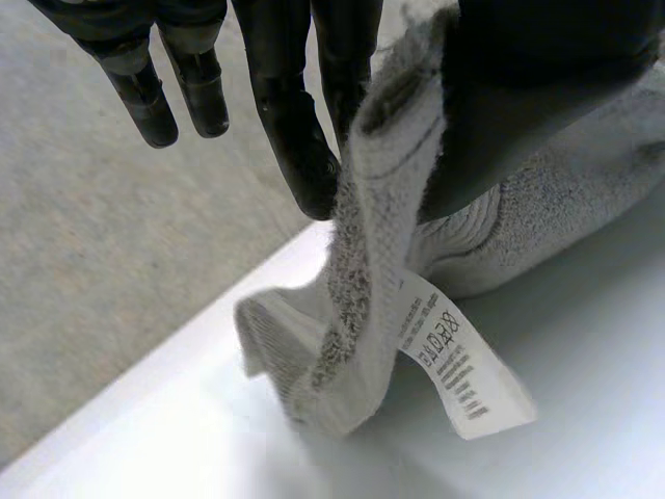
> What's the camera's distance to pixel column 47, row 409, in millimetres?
552 millimetres, roughly.
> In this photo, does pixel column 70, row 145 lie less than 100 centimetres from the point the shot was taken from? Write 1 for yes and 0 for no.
1
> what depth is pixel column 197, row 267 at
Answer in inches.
That's 25.7 inches.
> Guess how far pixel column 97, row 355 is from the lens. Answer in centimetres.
Roughly 58.1 centimetres from the viewpoint.
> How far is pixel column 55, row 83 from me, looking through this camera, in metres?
Estimated at 0.550 metres.
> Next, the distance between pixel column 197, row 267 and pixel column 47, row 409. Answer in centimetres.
Roughly 27.6 centimetres.
